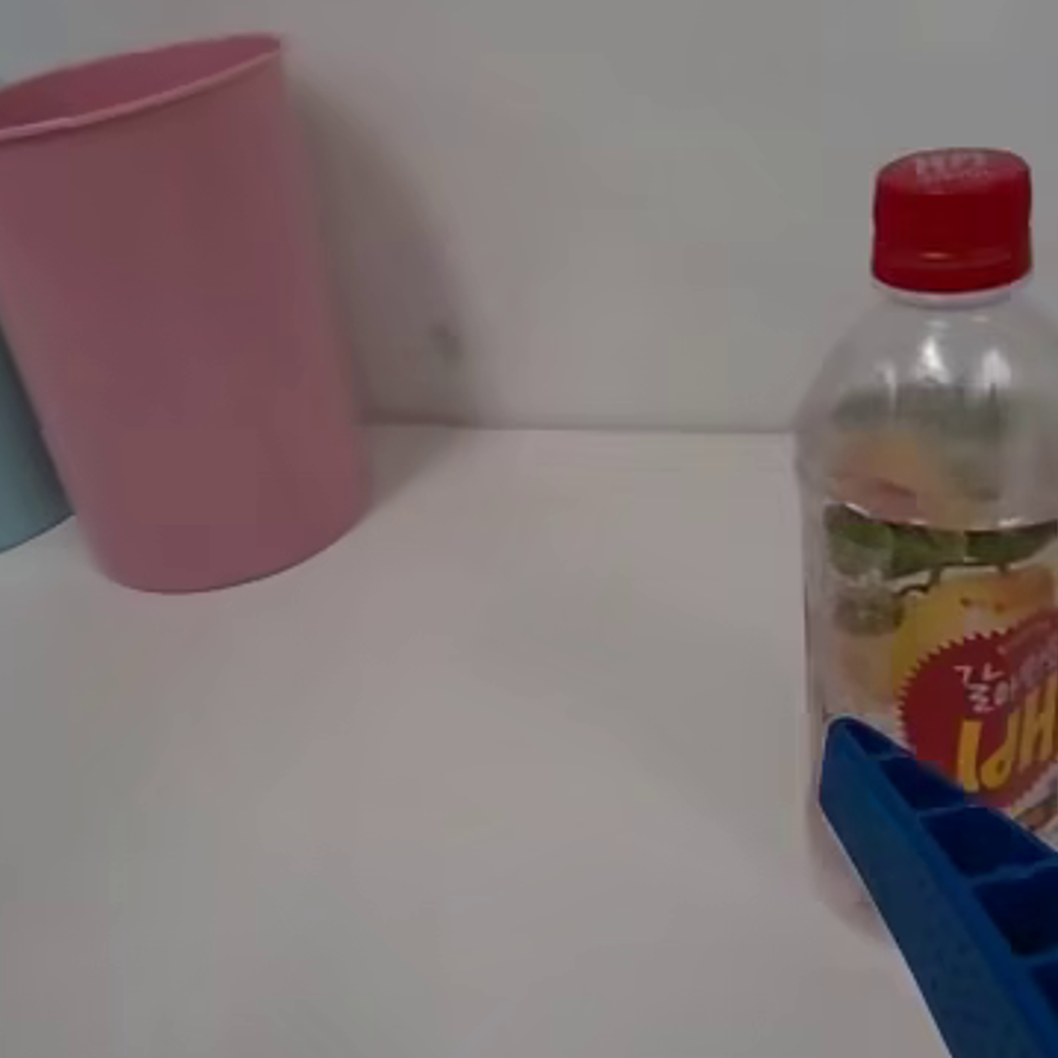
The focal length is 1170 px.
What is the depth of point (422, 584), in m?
0.505
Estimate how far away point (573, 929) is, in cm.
33.7
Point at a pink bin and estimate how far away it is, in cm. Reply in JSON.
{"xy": [160, 275], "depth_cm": 46.5}
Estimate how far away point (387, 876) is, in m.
0.368
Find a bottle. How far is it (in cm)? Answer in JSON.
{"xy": [950, 478], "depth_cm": 24.3}
